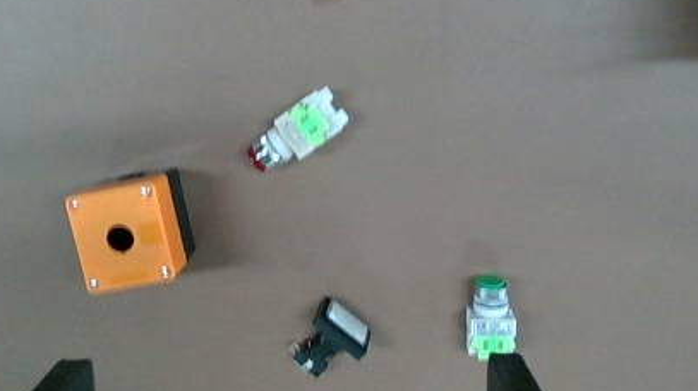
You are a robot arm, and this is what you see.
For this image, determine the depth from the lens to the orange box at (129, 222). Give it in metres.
0.499 m
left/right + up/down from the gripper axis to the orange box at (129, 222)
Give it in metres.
Left by 0.147 m, down by 0.045 m
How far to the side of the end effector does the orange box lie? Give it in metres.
Left by 0.147 m
